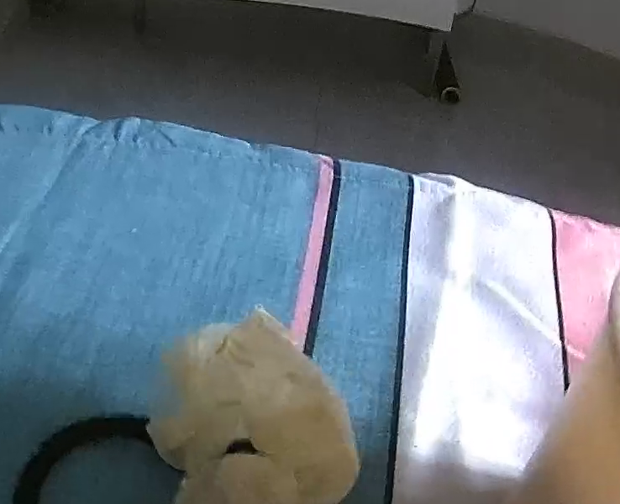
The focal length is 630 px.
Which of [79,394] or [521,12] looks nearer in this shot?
[79,394]

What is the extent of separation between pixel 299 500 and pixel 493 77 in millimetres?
1238

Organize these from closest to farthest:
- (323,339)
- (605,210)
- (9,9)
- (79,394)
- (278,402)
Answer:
(278,402)
(79,394)
(323,339)
(605,210)
(9,9)

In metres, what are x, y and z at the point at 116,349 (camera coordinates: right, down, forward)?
(-0.067, 0.033, 0.207)

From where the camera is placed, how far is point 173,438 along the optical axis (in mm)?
169

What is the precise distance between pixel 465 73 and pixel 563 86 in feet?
0.772

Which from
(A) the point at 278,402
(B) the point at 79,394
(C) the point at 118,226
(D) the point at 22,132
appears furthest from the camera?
(D) the point at 22,132

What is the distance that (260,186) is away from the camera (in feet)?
0.892

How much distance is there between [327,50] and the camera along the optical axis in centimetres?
122.2

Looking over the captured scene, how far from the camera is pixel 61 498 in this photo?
0.165 metres

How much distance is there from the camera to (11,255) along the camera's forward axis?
0.234m

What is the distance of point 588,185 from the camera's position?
103.6cm

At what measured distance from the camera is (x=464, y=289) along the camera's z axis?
24.3 centimetres

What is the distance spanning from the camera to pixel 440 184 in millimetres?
278

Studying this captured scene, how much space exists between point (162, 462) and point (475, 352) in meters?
0.117

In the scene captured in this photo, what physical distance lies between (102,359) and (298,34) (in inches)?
45.81

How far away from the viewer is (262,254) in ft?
0.807

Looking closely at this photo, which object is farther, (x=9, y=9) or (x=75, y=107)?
(x=9, y=9)

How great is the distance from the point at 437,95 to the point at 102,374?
3.491 feet

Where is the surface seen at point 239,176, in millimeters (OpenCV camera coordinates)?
(-30, -33, 275)

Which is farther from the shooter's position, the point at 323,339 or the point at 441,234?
the point at 441,234

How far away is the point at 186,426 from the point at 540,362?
0.133 meters

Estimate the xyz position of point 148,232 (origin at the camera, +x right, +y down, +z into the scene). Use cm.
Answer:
(-6.5, -0.9, 24.8)
